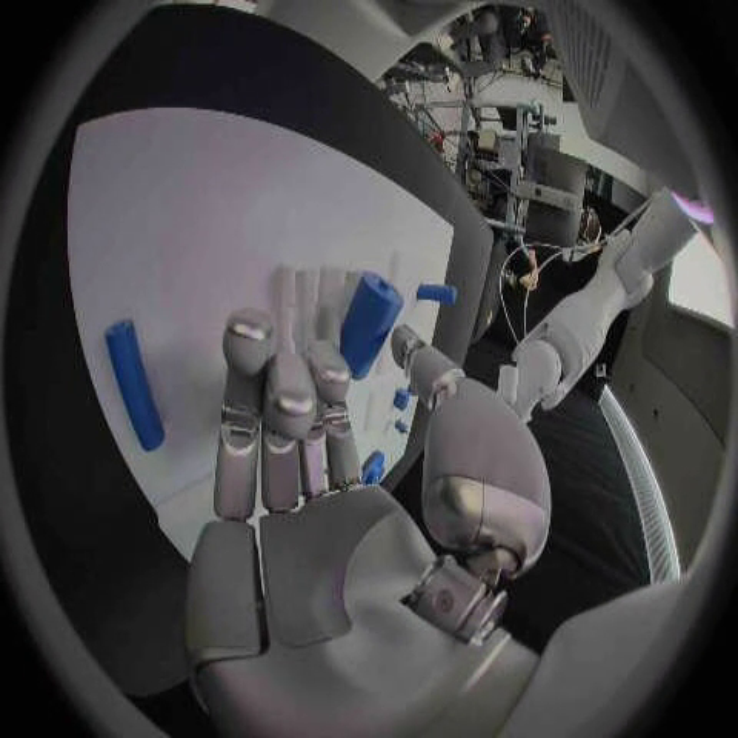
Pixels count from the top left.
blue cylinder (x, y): x=369, y=325
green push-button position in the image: Green push-button not found
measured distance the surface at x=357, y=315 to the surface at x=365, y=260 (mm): 51
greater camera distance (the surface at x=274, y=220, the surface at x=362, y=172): surface at x=362, y=172
